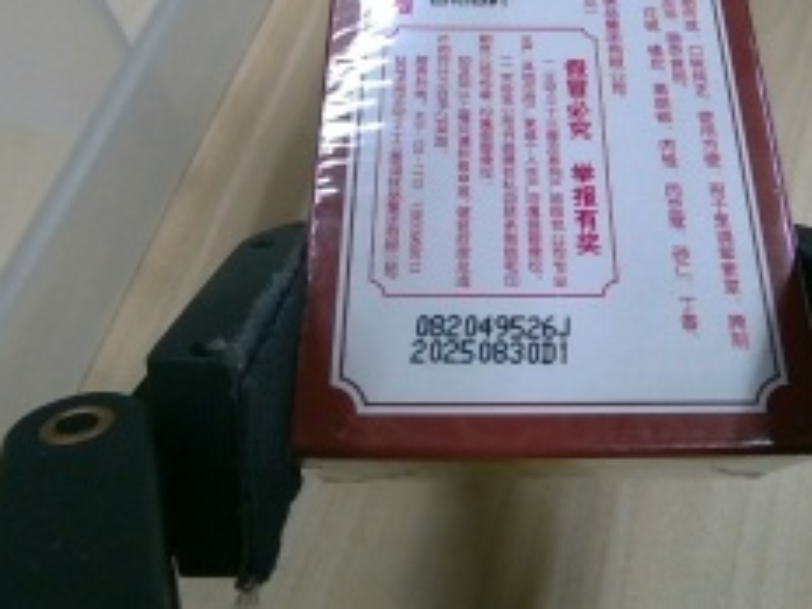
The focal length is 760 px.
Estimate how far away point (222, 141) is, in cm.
18.1
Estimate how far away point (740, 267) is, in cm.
7.8
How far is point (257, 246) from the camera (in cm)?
8.3
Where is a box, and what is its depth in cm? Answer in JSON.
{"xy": [558, 323], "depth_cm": 7.5}
